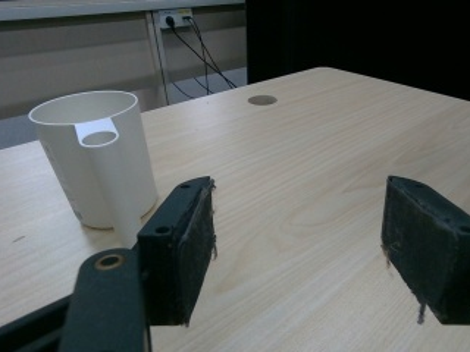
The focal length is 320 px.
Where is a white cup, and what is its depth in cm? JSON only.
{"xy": [94, 157], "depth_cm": 19.1}
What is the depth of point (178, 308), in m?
0.072
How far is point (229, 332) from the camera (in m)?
0.193
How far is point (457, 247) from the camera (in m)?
0.068
